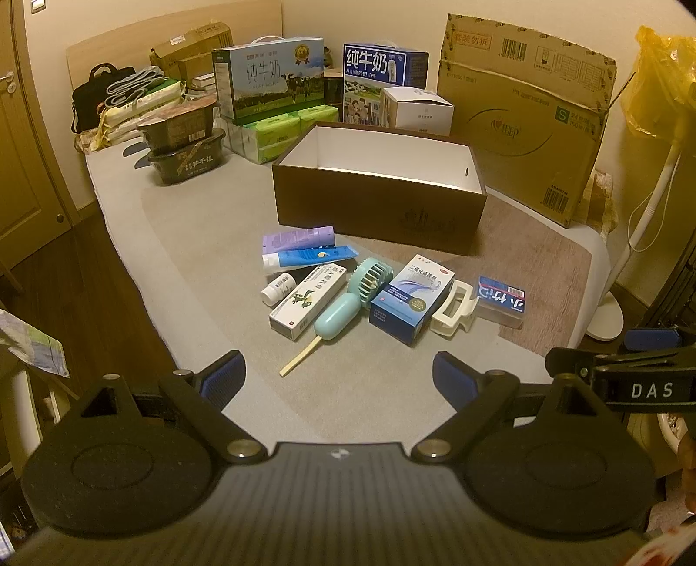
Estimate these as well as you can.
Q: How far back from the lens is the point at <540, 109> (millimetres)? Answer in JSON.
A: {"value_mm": 505}
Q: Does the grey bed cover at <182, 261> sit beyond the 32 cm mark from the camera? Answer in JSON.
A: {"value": true}
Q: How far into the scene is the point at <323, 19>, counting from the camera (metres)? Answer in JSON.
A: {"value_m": 1.40}
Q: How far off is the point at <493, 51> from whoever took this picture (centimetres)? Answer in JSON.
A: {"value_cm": 51}
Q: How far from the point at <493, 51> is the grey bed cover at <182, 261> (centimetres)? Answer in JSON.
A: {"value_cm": 74}
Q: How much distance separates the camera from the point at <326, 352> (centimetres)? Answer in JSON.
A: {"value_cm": 39}
